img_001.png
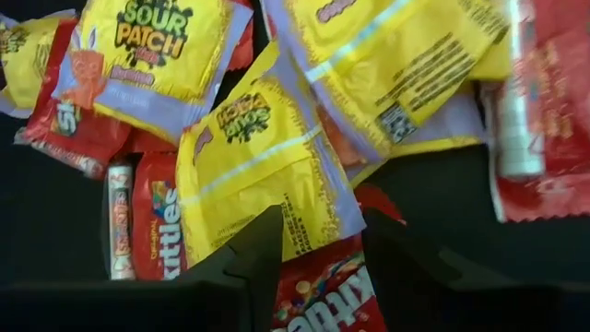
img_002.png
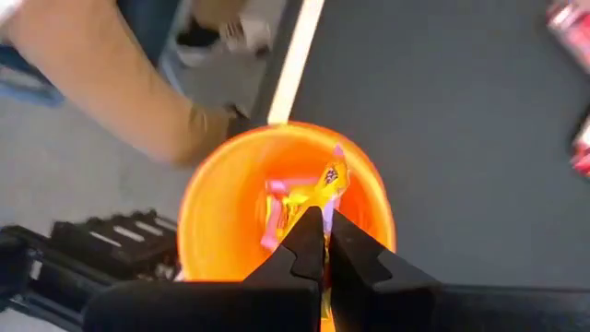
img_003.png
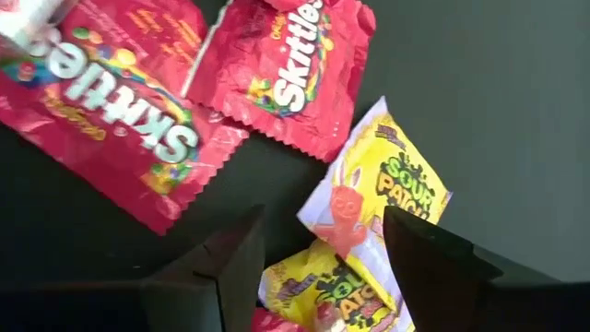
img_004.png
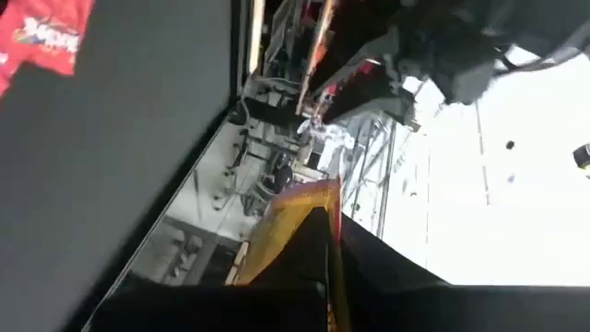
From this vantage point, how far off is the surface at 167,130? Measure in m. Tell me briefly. 0.496 metres from the camera.
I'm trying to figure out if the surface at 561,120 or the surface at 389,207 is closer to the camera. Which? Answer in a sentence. The surface at 561,120 is closer.
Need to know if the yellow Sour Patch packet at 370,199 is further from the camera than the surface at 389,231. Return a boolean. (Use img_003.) true
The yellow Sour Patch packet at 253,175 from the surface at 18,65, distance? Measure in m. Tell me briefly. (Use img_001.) About 0.207 metres, straight-line.
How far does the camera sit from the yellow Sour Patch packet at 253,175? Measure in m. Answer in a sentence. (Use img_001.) That's 0.118 metres.
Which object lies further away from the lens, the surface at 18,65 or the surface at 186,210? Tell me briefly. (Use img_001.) The surface at 18,65, I'd say.
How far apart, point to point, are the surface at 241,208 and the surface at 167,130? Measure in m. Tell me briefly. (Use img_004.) Around 4.412 metres, point to point.
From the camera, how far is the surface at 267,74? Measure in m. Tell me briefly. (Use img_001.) 0.132 metres, roughly.
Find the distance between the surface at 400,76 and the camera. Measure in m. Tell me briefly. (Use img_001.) Roughly 0.101 metres from the viewpoint.
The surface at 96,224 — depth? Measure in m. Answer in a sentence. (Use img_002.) I'd say 0.408 metres.
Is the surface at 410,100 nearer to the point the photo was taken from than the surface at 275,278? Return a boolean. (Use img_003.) false
